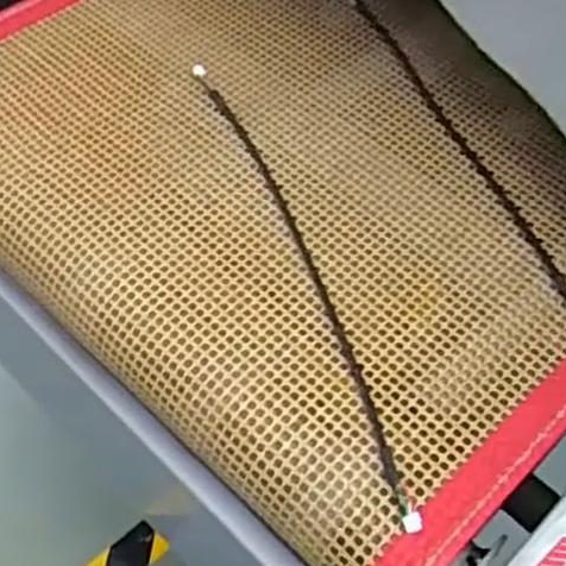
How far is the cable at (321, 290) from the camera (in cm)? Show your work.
Edges: (202, 66), (418, 530)
True size ~ 24.8 cm
Size in pixels = sqrt((418 - 202)**2 + (530 - 66)**2) = 512 px
Focal length ~ 850 px
Depth = focal length * true size / size in pixels = 850 * 24.8 / 512 = 41.2 cm
